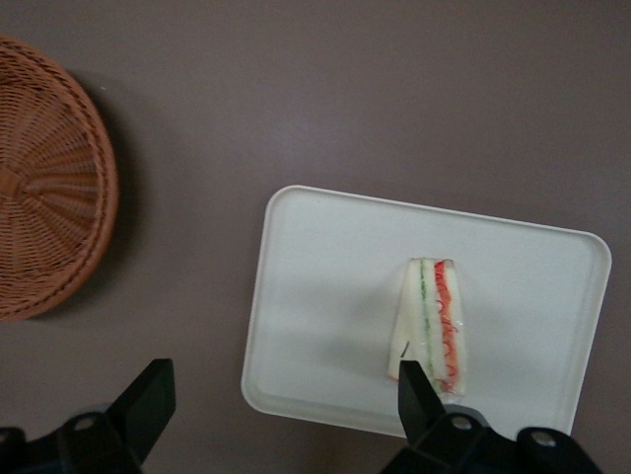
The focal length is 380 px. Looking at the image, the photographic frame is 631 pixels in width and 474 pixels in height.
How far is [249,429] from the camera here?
1.494ft

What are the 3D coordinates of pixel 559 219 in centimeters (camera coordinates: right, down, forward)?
(26.4, -2.5, 41.5)

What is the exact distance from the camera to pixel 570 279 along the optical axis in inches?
16.50

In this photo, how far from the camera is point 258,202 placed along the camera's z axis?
43.1 centimetres

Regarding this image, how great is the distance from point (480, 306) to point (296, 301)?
0.680ft

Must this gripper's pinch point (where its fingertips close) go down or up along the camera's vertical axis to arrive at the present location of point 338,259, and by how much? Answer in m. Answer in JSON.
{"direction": "up", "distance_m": 0.033}

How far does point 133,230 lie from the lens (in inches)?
17.29

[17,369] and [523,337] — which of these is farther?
[17,369]

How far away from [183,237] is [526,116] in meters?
0.40

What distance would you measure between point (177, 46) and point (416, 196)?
1.018 ft

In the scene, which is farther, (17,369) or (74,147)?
(17,369)

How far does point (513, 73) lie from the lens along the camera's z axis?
405 mm

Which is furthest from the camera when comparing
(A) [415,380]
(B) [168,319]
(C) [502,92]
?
(B) [168,319]

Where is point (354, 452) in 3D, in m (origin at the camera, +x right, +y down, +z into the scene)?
(0.043, 0.250, 0.452)

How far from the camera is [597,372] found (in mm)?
428

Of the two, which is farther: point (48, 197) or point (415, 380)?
point (48, 197)

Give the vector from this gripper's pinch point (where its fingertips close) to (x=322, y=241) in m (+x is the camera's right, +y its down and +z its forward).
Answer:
(0.017, -0.053, 0.266)

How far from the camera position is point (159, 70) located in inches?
16.62

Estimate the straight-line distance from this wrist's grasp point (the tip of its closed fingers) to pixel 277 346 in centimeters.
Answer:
28.9

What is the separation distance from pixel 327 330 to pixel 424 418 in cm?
32.9

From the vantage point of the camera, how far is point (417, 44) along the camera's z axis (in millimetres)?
407

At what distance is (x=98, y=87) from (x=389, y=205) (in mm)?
353

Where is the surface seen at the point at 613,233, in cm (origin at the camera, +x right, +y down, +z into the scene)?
(32.2, -0.9, 41.4)

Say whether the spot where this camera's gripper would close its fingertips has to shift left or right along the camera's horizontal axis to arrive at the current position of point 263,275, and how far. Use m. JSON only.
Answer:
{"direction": "left", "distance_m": 0.050}

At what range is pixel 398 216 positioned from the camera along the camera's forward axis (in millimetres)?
423

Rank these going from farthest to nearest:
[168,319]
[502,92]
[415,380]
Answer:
[168,319]
[502,92]
[415,380]

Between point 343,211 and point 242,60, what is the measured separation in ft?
0.65
